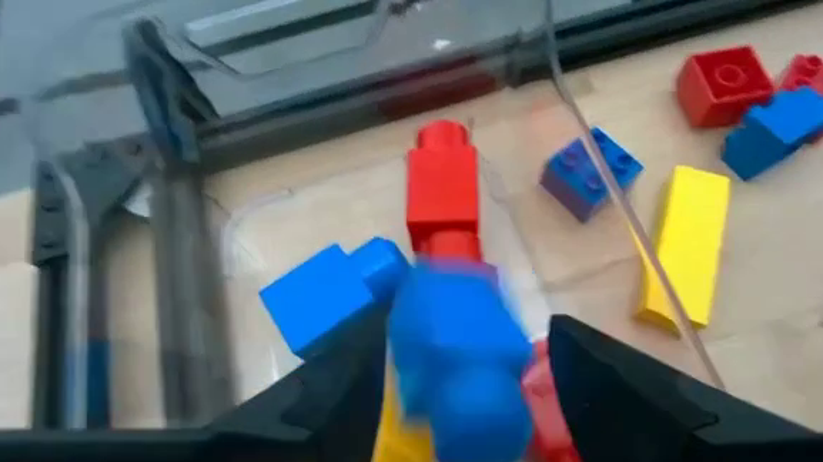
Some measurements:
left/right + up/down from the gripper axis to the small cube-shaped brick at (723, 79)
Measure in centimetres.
right by 14.0 / up by 6.3
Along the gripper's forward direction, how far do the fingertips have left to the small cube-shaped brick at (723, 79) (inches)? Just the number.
5.9
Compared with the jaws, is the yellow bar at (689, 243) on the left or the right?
right
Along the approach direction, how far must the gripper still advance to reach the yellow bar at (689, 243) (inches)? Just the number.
3.9
